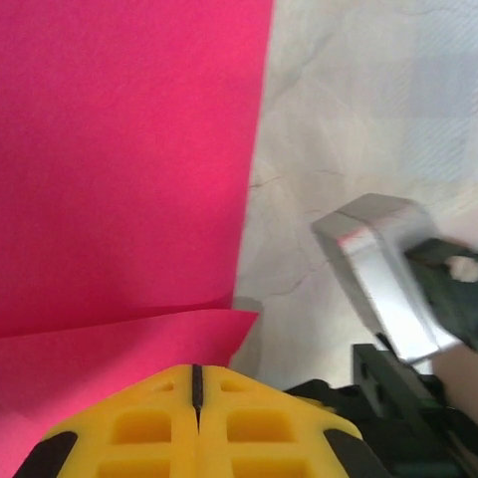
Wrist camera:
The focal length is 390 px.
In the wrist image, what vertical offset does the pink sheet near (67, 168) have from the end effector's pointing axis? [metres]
0.048 m up.
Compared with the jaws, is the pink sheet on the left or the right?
Left.
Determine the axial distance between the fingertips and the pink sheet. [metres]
0.019 m.
